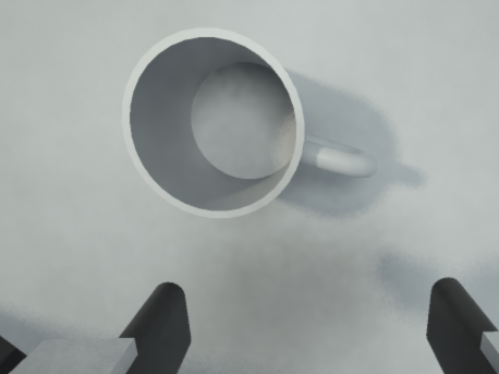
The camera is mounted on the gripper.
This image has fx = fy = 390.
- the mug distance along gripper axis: 13.0 cm.
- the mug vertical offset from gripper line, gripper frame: 4.4 cm up.
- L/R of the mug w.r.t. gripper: Left.
